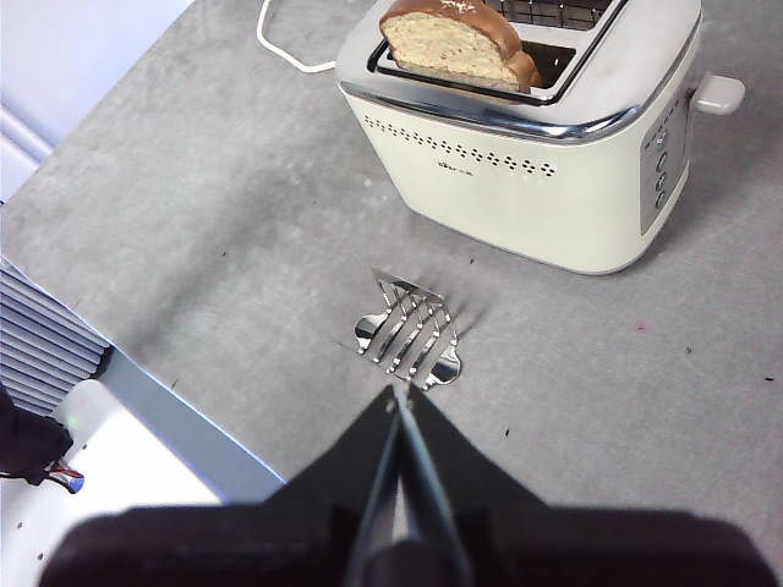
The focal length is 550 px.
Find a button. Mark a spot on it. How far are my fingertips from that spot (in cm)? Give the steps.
Where the fingertips would meet: pixel (405, 424), depth ≈ 12.3 cm
Button: pixel (721, 93), depth ≈ 34.9 cm
Ahead = object depth - fingertip depth = 34.9 - 12.3 = 22.6 cm
Right of the fingertips ≈ 20.1 cm
Down from the fingertips ≈ -15.5 cm
Distance = √(ahead² + right² + down²) = √(22.6² + 20.1² + (-15.5)²) = 34.0 cm
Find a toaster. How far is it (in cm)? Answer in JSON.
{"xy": [538, 148], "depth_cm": 33.9}
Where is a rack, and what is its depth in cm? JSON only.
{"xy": [410, 328], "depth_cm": 50.3}
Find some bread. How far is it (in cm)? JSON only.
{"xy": [456, 42], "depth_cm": 35.1}
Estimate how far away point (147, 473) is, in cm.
54.0
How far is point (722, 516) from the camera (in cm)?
35.5
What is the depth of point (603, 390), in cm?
41.8
